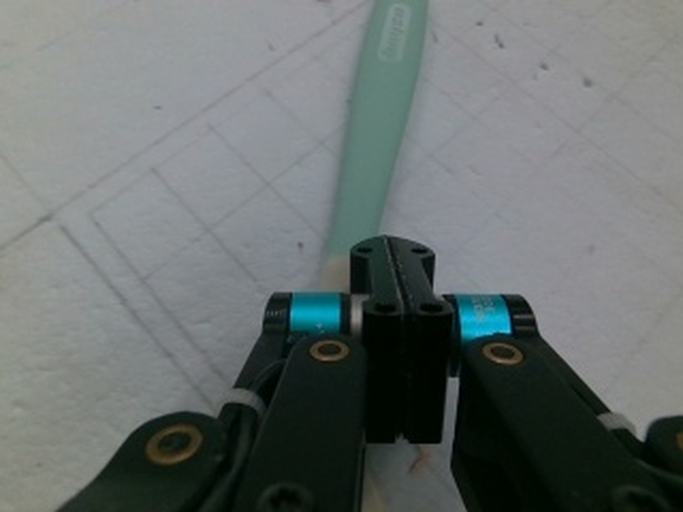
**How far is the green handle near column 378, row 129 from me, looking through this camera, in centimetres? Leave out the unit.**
13.2

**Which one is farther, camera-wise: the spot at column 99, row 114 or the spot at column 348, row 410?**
spot at column 99, row 114

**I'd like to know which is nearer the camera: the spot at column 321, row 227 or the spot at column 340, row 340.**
spot at column 340, row 340

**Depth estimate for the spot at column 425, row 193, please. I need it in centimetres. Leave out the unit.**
12.5

